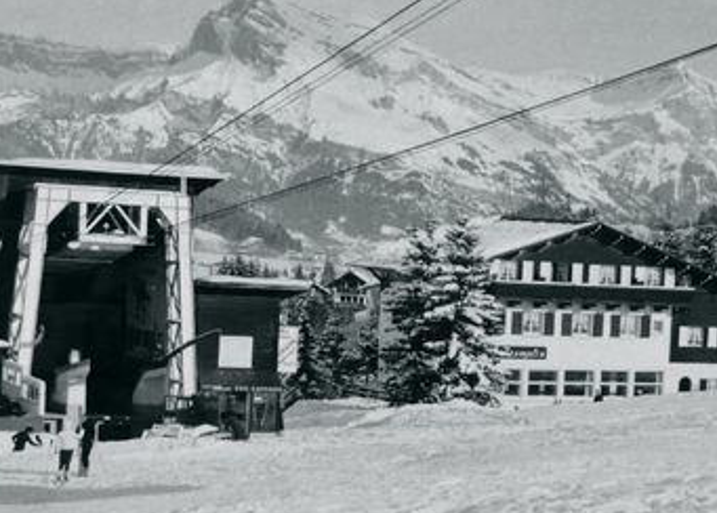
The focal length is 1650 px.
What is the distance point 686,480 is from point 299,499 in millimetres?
6696

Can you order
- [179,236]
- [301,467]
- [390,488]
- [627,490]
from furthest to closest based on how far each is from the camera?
[179,236] → [301,467] → [390,488] → [627,490]

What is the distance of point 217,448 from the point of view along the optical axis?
42.7m

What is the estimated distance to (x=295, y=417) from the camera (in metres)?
64.0

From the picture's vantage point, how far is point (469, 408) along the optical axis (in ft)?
183

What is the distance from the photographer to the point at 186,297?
65.9 m

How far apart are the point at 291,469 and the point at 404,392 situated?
3513 cm

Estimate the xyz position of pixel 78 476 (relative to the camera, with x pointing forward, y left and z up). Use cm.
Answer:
(3658, 615, -483)

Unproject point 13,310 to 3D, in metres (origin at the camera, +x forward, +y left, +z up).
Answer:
(64.77, 13.47, -2.08)

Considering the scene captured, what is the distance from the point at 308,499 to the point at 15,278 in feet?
134

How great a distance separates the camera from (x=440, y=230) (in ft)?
236

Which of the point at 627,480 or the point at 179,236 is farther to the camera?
the point at 179,236

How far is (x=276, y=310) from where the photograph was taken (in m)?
73.6

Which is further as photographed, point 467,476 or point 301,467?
point 301,467

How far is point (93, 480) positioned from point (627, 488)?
14932 millimetres

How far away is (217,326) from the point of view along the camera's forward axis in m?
72.3

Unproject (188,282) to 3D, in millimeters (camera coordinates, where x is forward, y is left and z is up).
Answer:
(66138, 6812, -1045)

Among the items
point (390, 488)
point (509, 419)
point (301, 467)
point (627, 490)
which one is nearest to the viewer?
point (627, 490)

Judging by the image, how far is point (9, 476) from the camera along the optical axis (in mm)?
37123

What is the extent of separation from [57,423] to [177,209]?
18189mm

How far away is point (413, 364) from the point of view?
69.8 meters

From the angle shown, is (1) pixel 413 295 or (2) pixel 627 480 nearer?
(2) pixel 627 480

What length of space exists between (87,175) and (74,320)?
11.1m
